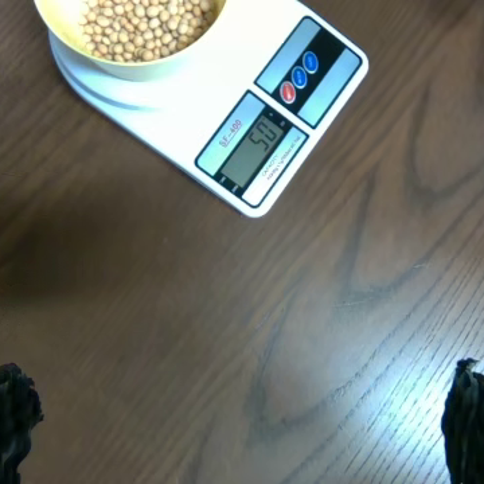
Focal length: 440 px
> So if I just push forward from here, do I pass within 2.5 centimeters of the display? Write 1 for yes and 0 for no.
1
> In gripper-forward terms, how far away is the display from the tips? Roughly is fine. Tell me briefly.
The display: 24 centimeters.
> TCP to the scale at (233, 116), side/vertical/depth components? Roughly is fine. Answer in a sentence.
The move is 1 centimeter left, 2 centimeters up and 25 centimeters forward.
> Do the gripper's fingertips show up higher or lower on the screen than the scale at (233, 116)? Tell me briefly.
The gripper's fingertips are lower in the frame.
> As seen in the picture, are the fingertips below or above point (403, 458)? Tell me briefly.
In the picture, the fingertips are above point (403, 458).
